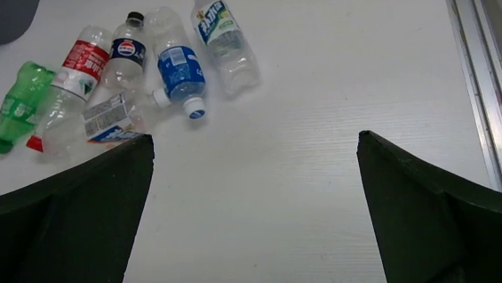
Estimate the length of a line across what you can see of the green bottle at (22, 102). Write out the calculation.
Actual size ≈ 15.7 cm
Edge pixels: (2, 153), (38, 65)
Size in pixels = √((38 − 2)² + (153 − 65)²) = 95 px
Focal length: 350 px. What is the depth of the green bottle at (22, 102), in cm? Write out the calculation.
Depth = focal length × actual size ÷ size in pixels = 350 × 15.7 ÷ 95 = 57.8 cm
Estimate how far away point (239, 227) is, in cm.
47.9
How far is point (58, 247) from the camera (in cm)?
8.1
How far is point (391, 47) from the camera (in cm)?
56.1
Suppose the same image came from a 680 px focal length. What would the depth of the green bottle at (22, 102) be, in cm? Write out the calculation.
Depth = focal length × actual size ÷ size in pixels = 680 × 15.7 ÷ 95 = 112.4 cm
